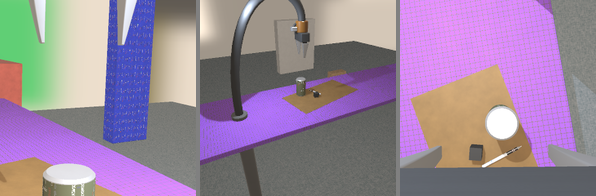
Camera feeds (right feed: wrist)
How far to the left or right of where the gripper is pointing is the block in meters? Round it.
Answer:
Something like 0.05 metres left.
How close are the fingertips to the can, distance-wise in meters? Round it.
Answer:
I'd put it at 0.16 metres.
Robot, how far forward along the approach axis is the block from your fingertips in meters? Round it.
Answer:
Looks like 0.25 metres.
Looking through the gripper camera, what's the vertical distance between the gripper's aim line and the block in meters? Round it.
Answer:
0.09 metres down in the tool frame.
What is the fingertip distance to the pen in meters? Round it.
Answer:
I'd put it at 0.29 metres.
